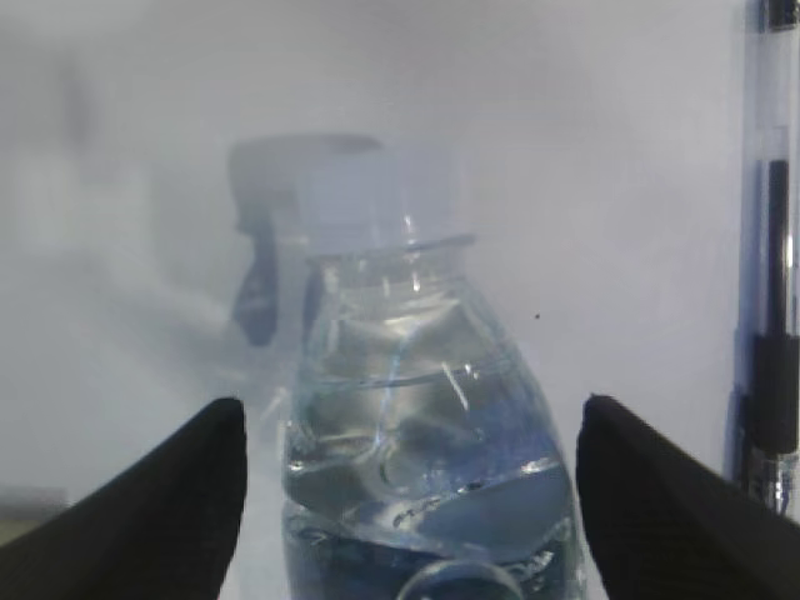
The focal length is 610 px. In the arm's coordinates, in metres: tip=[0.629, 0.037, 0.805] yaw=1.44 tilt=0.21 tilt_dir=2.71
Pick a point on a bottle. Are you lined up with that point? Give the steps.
Bottle: pixel (423, 461)
Where the gripper would land: (404, 402)
Gap right in the picture: about 0.004 m
Gap up in the picture: about -0.013 m
Picture right, in the arm's axes = (cos(yaw), sin(yaw)) = (cos(1.44), sin(1.44)) = (0.130, 0.991)
Picture up, in the arm's axes = (-sin(yaw), cos(yaw)) = (-0.991, 0.130)
Move = gap right * picture right + gap up * picture up = 0.004 * (0.130, 0.991) + (-0.013) * (-0.991, 0.130) = (0.013, 0.002) m
New position = tip + move = (0.629, 0.037) + (0.013, 0.002) = (0.642, 0.039) m
Distance to move = sqrt(0.013^2 + 0.002^2) = 0.013 m
Lined up (within 0.02 m)? 0.013 < 0.02, so yes
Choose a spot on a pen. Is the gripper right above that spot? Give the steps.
Pen: pixel (770, 413)
Where the gripper would land: (404, 402)
Gap right in the picture: about 0.088 m
Gap up in the picture: about -0.005 m
Picture right, in the arm's axes = (cos(yaw), sin(yaw)) = (cos(1.44), sin(1.44)) = (0.130, 0.991)
Picture up, in the arm's axes = (-sin(yaw), cos(yaw)) = (-0.991, 0.130)
Move = gap right * picture right + gap up * picture up = 0.088 * (0.130, 0.991) + (-0.005) * (-0.991, 0.130) = (0.016, 0.087) m
New position = tip + move = (0.629, 0.037) + (0.016, 0.087) = (0.645, 0.124) m
Distance to move = sqrt(0.016^2 + 0.087^2) = 0.088 m
Lined up (within 0.02 m)? 0.088 >= 0.02, so no
